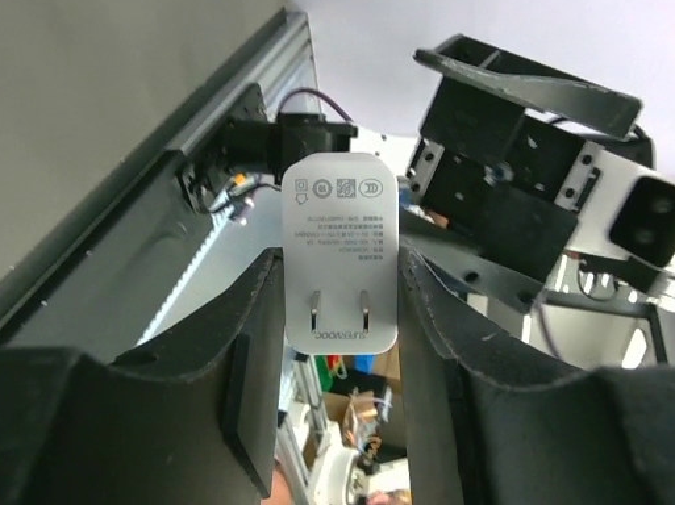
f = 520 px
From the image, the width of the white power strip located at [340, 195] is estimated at 0.03 m.
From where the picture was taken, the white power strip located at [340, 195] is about 0.14 m away.
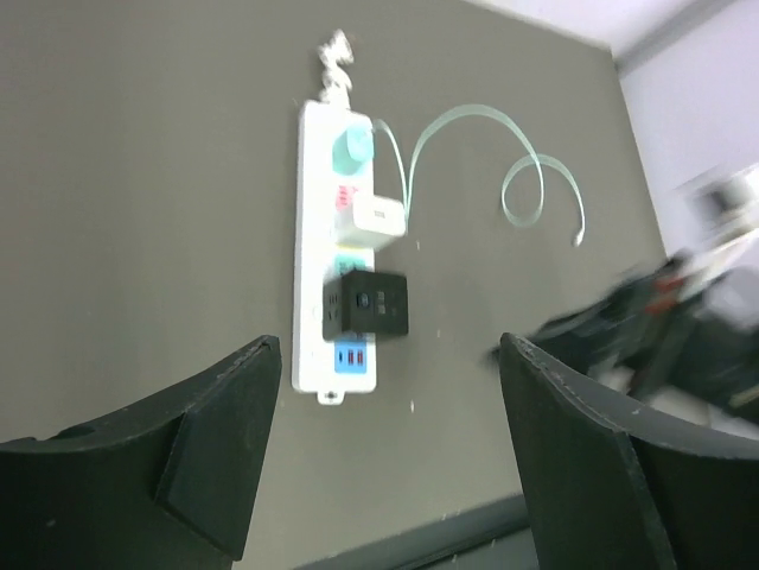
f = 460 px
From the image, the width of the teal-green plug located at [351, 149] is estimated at 0.04 m.
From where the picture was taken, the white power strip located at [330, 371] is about 0.44 m away.
